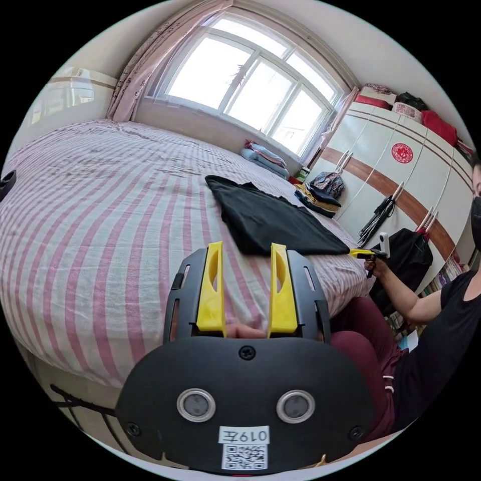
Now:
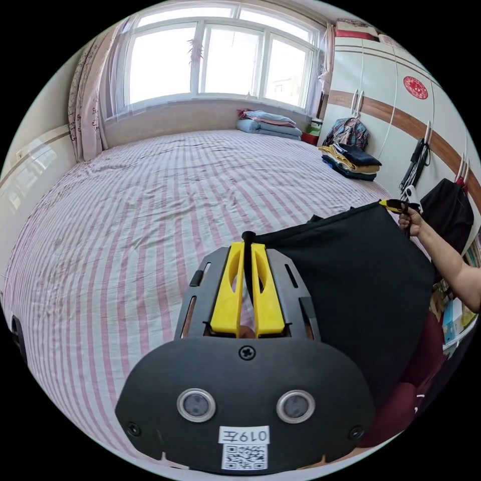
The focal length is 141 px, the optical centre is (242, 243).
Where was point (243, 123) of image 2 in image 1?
[246, 151]
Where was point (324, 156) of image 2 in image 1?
[296, 191]
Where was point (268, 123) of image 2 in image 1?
[265, 157]
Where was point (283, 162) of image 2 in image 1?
[263, 182]
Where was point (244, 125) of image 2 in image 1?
[246, 153]
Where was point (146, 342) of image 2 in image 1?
[159, 198]
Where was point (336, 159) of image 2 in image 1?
[303, 193]
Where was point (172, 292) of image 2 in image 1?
[182, 191]
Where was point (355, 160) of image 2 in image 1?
[317, 196]
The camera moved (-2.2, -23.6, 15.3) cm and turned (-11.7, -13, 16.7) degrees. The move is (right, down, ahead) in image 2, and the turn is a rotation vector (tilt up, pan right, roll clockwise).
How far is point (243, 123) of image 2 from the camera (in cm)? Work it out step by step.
Same point in image 1: (246, 151)
Lens distortion: too large to triangulate
Depth ≈ 119.1 cm
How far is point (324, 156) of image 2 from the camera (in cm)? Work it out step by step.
Same point in image 1: (296, 191)
Lens distortion: too large to triangulate
Depth ≈ 74.2 cm
